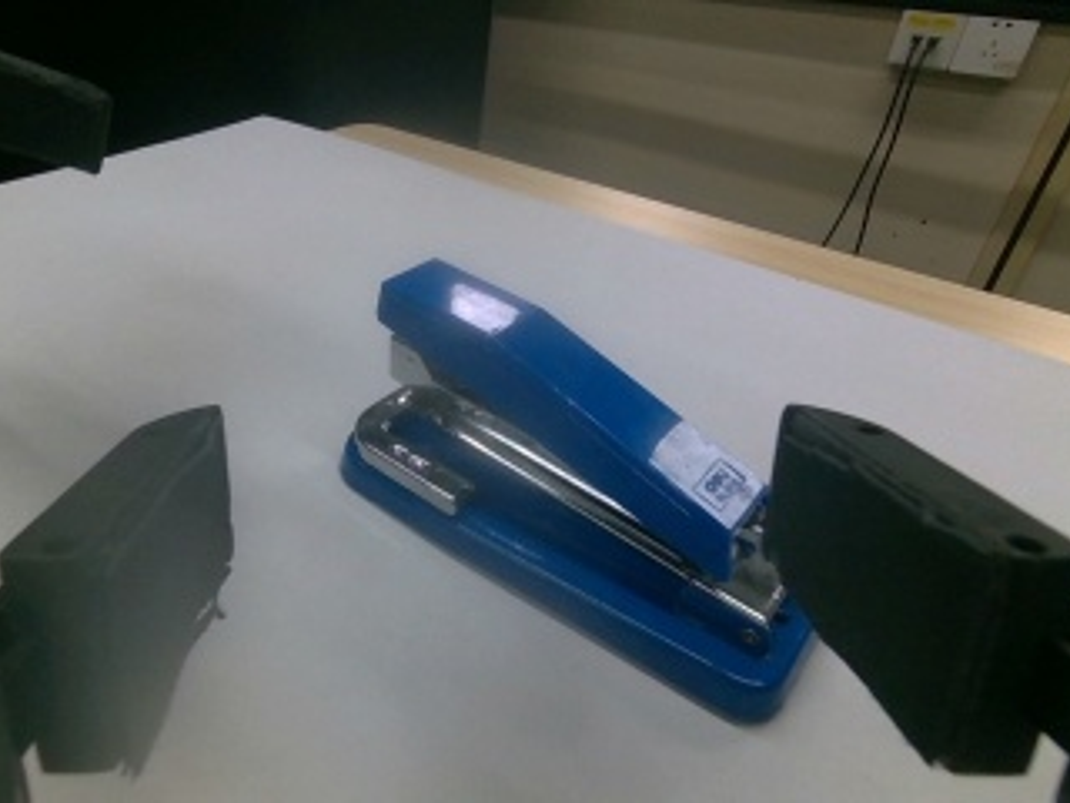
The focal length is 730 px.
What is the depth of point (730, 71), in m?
1.263
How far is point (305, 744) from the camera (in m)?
0.153
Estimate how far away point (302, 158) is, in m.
0.458
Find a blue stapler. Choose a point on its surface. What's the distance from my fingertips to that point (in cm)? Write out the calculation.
Where the fingertips would meet: at (491, 442), depth ≈ 11.2 cm
Blue stapler: at (526, 456), depth ≈ 19.0 cm
Forward = object depth − fingertip depth = 19.0 − 11.2 = 7.8 cm
Right of the fingertips ≈ 1.5 cm
Down from the fingertips ≈ 0.8 cm
Straight-line distance = √(forward² + right² + down²) = √(7.8² + 1.5² + 0.8²) = 8.0 cm
